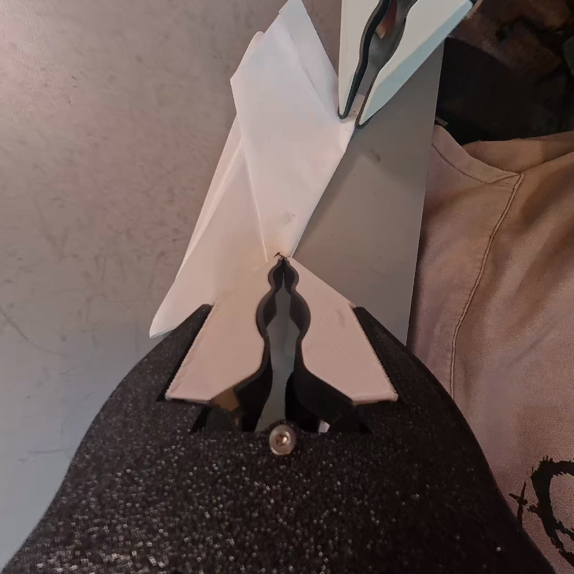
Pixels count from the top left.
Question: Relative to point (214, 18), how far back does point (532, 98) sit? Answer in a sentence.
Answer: Point (532, 98) is farther from the camera than point (214, 18) by 191 millimetres.

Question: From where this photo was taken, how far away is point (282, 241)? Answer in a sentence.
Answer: The camera sees point (282, 241) at a depth of 153 millimetres.

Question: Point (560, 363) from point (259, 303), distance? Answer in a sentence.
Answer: distance from point (560, 363) to point (259, 303) is roughly 207 millimetres

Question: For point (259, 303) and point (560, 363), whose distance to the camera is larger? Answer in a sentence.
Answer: In this photo, of point (259, 303) and point (560, 363), the more distant one is point (560, 363).

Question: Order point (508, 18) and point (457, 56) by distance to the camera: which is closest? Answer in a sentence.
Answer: Between point (457, 56) and point (508, 18), the nearer to the camera turns out to be point (457, 56).

